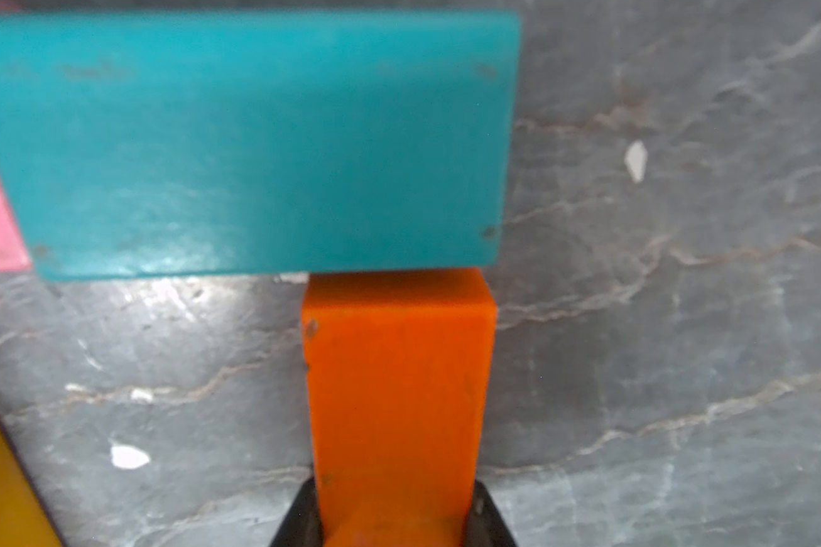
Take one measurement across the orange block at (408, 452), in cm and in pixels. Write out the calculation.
True size ≈ 2.8 cm
Opposite edges: (314, 457), (476, 450)
Size in pixels = √((476 − 314)² + (457 − 450)²) = 162 px
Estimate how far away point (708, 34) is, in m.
0.061
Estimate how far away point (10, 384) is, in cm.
7.9
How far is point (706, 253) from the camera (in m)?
0.076
